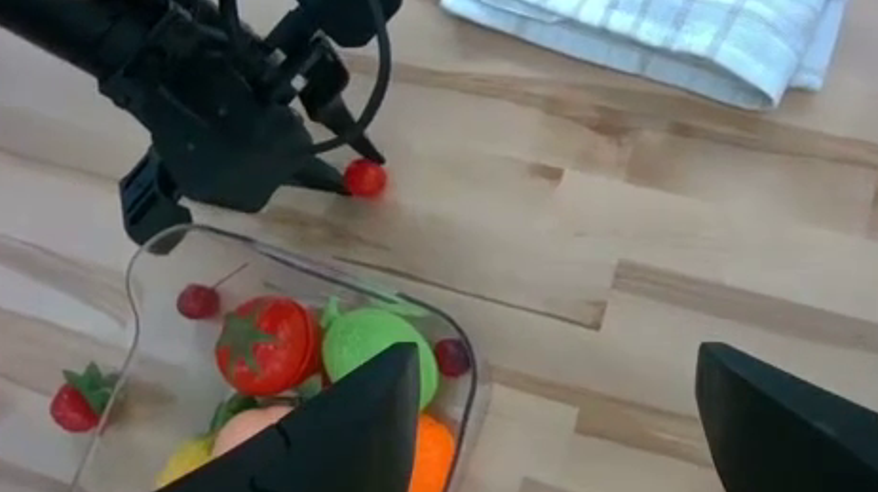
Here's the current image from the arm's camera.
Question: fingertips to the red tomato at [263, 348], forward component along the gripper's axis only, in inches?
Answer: 7.3 inches.

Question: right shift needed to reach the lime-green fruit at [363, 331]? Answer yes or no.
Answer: No.

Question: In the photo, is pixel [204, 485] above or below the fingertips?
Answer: Below.

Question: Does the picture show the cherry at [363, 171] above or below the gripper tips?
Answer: Above.

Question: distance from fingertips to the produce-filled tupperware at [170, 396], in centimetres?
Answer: 35.1 centimetres.

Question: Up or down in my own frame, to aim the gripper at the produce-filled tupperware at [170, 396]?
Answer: Down.

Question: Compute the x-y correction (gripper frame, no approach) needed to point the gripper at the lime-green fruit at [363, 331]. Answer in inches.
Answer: Left by 3.5 inches, then down by 3.5 inches.

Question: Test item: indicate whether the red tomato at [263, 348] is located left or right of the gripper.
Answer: Left.

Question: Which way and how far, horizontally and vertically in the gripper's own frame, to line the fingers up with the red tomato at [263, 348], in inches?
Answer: Left by 5.5 inches, then down by 3.8 inches.

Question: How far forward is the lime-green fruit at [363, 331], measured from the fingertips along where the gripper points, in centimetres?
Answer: 19.2 centimetres.

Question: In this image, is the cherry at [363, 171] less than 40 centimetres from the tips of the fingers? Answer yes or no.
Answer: Yes.

